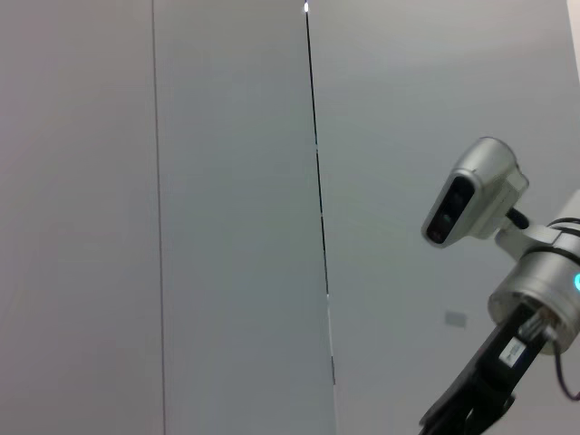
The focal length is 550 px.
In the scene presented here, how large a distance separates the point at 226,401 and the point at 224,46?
0.446 m

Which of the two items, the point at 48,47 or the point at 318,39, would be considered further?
the point at 318,39

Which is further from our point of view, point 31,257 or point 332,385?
point 332,385

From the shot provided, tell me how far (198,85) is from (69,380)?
0.369m

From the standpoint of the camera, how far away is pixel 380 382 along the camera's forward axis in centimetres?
85.9

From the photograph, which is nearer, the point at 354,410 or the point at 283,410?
the point at 283,410

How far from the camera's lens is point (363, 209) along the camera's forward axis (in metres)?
0.892

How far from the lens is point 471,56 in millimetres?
832

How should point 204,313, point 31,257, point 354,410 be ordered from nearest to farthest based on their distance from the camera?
1. point 31,257
2. point 204,313
3. point 354,410

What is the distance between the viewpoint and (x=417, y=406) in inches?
32.67

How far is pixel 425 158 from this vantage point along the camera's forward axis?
85.3 cm

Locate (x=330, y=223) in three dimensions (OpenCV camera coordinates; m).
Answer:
(0.077, 0.006, 0.918)

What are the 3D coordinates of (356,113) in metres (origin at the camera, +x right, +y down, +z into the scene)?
(0.119, -0.175, 0.910)

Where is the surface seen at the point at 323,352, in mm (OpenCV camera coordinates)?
(63, 209, 874)

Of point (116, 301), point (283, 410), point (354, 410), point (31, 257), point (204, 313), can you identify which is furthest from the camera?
point (354, 410)

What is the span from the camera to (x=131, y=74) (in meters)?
0.561

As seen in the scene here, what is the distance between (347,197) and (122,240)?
469mm

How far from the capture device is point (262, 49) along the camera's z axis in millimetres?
823

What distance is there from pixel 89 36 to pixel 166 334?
29.4cm

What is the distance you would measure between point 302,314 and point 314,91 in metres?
0.385

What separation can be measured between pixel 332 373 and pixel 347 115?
423mm

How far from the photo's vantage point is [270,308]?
2.441 feet

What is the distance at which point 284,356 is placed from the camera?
760mm
